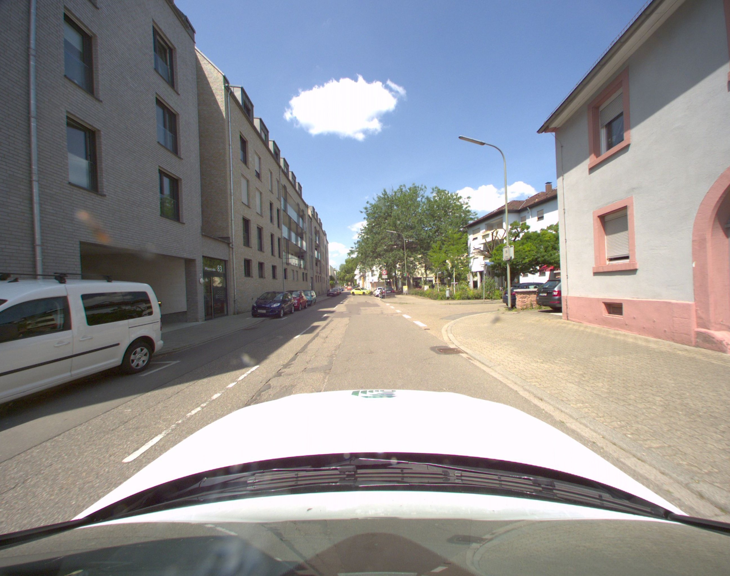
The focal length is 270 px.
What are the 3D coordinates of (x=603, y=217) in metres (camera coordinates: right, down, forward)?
(6.59, -1.92, 7.72)

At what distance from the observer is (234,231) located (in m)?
17.4

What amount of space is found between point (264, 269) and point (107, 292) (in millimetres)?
18183

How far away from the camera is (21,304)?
449cm

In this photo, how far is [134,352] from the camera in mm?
5354

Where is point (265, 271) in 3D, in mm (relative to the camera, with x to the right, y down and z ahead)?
(-8692, -1240, 22713)

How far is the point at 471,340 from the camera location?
7263 mm

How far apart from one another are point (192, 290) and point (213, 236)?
476cm

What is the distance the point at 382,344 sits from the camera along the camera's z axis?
7108 millimetres

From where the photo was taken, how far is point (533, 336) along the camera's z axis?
7.12 meters

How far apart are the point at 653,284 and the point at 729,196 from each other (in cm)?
206

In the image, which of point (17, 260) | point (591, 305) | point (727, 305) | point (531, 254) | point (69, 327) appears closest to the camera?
point (69, 327)

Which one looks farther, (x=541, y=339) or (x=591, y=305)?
(x=591, y=305)

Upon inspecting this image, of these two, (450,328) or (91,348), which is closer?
(91,348)

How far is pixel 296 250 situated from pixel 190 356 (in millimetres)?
33401

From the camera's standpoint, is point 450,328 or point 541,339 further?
point 450,328

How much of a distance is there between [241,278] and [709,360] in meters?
19.6

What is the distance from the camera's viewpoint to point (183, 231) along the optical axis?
1225 cm

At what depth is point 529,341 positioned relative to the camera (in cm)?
673

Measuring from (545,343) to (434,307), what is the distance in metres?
11.9

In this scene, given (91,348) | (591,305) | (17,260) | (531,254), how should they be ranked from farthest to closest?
(531,254), (591,305), (17,260), (91,348)

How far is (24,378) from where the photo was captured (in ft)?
12.1

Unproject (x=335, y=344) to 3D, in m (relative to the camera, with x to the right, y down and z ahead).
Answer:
(-0.94, 1.54, 7.33)
